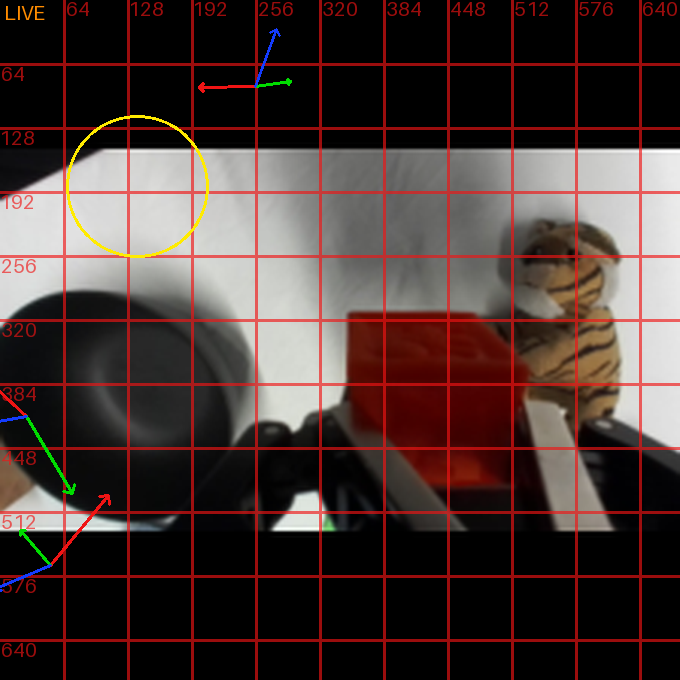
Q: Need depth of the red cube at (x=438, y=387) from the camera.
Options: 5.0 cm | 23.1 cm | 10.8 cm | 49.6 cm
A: 10.8 cm
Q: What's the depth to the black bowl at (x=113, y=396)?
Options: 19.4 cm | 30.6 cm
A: 30.6 cm
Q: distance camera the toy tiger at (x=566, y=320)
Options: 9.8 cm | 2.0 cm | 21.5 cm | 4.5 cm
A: 21.5 cm
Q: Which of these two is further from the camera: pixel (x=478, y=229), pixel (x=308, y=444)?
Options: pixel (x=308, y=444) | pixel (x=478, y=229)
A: pixel (x=478, y=229)
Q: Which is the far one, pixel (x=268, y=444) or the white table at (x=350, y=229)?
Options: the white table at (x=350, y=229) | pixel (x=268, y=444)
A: the white table at (x=350, y=229)
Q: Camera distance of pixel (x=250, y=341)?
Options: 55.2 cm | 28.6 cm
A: 28.6 cm
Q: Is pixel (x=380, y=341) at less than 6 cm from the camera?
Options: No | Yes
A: No
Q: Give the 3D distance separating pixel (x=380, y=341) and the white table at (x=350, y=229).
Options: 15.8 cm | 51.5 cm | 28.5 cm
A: 15.8 cm
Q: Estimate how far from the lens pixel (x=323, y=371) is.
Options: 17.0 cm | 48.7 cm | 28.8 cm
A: 28.8 cm
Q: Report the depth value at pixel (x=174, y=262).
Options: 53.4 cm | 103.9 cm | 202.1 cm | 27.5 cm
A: 27.5 cm
